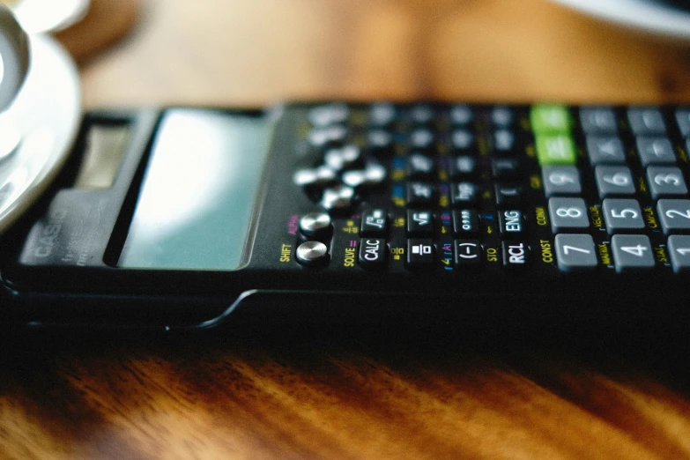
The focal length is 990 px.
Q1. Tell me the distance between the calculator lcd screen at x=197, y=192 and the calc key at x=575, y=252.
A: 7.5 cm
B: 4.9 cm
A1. A

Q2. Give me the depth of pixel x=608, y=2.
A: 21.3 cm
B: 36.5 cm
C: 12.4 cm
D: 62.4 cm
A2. A

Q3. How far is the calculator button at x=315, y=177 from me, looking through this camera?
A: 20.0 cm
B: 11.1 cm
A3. A

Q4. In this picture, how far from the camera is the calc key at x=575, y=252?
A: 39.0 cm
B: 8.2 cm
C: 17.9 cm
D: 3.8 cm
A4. C

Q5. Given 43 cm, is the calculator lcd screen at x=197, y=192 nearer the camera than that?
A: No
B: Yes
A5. B

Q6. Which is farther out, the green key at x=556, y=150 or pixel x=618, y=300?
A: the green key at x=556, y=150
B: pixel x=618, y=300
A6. A

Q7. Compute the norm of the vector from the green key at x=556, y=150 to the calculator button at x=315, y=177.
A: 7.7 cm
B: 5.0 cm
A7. B

